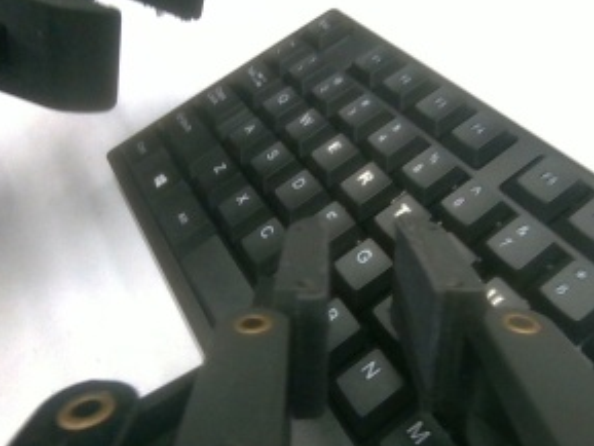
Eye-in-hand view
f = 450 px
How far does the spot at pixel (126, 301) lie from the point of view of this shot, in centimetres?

It's roughly 17.4 cm from the lens.

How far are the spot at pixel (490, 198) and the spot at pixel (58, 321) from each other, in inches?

6.4 in

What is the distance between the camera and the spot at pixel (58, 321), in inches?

7.0 in or so.

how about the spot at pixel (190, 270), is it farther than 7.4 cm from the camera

yes

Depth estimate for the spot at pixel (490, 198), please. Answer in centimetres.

Estimated at 13.2 cm.

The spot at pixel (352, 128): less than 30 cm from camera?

yes

